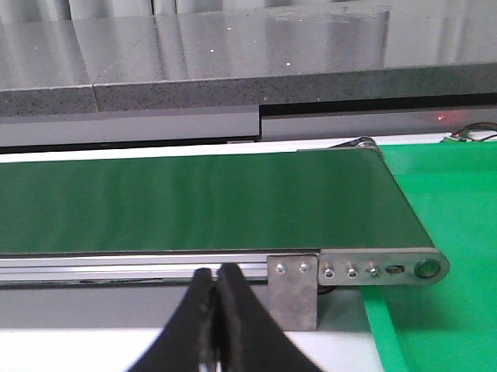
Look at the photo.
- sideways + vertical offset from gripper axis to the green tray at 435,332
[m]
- right: 0.152 m; down: 0.135 m
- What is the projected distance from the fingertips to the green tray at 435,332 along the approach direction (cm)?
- 15.2 cm
